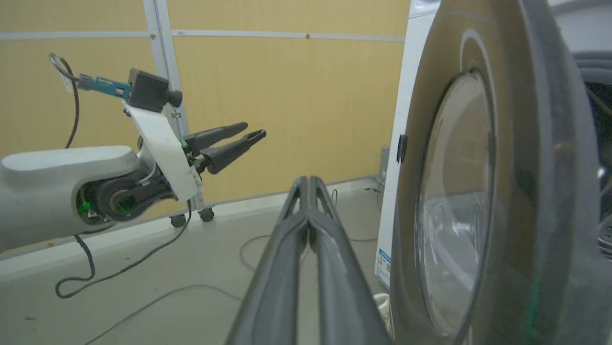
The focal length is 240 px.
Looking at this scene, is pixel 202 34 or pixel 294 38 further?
pixel 294 38

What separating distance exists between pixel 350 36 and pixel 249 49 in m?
0.436

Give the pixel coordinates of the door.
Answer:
(459, 201)

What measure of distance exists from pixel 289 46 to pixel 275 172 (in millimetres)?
534

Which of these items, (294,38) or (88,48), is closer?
(88,48)

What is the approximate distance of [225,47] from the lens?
838 millimetres

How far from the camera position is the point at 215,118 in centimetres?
91.5

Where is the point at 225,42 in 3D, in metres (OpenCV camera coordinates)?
(-0.286, -0.463, 0.832)

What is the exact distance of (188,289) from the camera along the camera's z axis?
741mm

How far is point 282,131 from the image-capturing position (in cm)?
103.4

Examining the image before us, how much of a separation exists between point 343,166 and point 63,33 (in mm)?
1157

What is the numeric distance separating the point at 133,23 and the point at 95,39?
0.123 meters

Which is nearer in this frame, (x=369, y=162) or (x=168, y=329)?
(x=168, y=329)

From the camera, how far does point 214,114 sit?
0.909 m

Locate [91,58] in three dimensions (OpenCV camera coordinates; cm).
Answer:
(-67.3, -35.7, 70.5)

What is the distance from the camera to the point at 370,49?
1040 mm

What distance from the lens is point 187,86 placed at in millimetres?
843

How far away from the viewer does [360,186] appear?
1.324 meters
